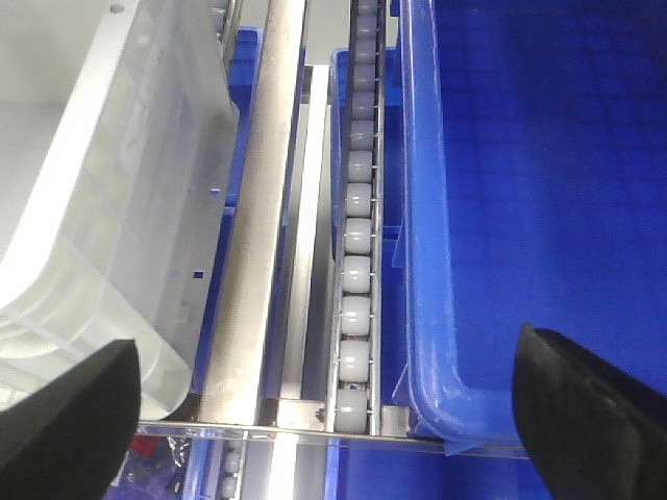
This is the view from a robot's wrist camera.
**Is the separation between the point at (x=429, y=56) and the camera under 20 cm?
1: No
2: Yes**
1

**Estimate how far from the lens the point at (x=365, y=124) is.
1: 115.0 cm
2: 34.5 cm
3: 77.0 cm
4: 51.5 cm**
4

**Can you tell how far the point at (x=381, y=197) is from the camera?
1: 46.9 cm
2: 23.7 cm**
1

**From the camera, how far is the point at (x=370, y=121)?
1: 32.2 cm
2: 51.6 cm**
2

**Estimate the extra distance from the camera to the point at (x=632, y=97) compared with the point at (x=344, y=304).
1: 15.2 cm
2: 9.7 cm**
2

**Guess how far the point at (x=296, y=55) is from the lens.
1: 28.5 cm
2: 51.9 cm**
2

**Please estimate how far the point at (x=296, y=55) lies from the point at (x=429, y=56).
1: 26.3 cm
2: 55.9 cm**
1

